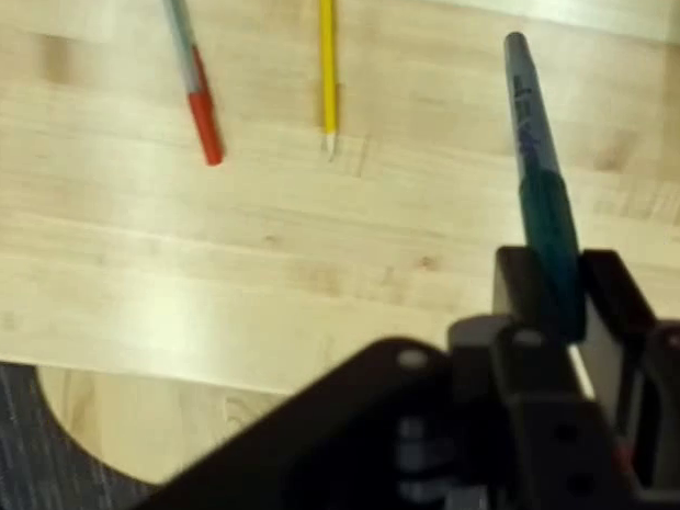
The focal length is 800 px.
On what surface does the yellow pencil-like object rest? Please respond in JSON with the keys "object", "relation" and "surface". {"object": "yellow pencil-like object", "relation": "on", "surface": "light wooden table"}
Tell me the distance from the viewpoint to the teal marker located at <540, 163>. 18.7 cm
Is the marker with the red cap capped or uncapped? The marker with the red cap is capped.
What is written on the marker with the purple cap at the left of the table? The marker at the left of the table has a red cap, not a purple one.
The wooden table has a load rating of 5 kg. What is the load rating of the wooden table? 5 kg
